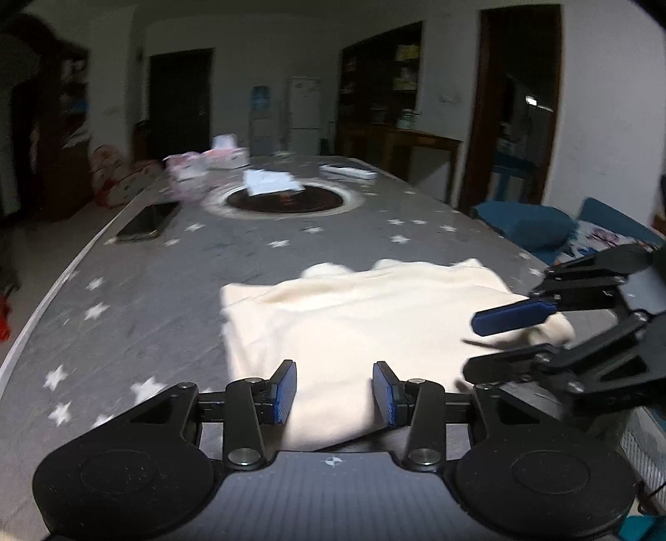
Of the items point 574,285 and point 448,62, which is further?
point 448,62

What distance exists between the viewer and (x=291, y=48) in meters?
3.72

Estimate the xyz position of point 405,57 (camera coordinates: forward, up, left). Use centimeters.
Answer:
(271.4, 268.7, -80.7)

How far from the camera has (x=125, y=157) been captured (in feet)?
10.02

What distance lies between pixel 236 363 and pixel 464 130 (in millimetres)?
2788

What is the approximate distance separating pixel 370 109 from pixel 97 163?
3.78m

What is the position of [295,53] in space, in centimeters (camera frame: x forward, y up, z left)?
(378.7, 378.5, 62.8)

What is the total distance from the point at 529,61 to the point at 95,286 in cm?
376.0

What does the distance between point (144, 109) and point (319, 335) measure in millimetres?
5185

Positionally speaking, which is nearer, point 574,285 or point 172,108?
point 574,285

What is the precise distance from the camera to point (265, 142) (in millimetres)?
4432

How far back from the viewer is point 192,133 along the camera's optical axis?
3.98 m

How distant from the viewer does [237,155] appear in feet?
2.73

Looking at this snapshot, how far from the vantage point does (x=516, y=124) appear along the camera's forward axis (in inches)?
114.79

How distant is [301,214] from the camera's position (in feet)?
1.64

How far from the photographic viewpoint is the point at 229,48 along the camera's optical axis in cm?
343.0

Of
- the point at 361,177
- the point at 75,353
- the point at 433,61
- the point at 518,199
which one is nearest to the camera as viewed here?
the point at 75,353

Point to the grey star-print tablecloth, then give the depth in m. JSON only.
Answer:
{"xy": [166, 266], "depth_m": 0.321}
